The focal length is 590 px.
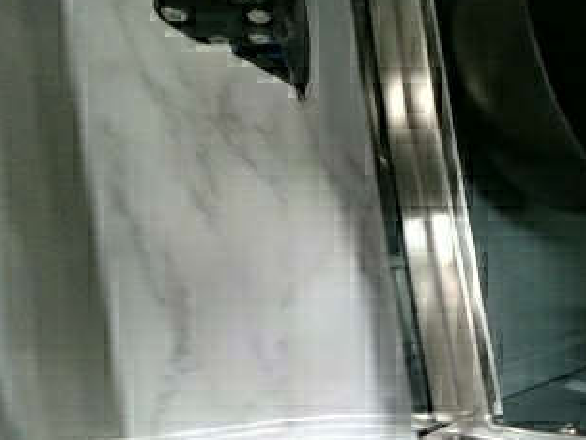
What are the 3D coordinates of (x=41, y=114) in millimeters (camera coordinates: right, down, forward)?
(-86, -37, 212)

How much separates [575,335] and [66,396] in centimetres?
25.6

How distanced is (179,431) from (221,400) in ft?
0.062

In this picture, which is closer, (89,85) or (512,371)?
(89,85)

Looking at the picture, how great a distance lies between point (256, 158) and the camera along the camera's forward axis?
25.6 cm

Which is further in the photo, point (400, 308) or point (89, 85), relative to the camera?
point (400, 308)

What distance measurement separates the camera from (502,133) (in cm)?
24.4

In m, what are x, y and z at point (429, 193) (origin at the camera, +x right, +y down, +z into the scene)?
(0.058, -0.011, 0.249)

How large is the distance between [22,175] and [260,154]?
93 millimetres

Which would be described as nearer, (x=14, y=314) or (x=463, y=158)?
(x=14, y=314)

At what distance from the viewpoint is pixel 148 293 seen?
0.224 m

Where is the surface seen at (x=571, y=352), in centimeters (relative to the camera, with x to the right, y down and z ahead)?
(15.0, 7.2, 31.2)

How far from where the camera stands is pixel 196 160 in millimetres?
241

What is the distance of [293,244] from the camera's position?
26.0 centimetres

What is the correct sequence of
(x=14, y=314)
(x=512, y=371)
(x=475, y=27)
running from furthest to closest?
(x=512, y=371) → (x=475, y=27) → (x=14, y=314)

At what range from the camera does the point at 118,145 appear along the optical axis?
225 mm

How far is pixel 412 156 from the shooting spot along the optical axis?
9.89 inches

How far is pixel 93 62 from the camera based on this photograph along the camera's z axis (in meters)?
0.224

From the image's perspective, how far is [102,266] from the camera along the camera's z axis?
0.217 m

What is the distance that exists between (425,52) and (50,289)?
17.3 centimetres

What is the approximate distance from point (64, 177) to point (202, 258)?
0.191ft

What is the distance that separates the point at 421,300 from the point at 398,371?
5.0 cm

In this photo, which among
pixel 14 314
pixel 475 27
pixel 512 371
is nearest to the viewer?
pixel 14 314
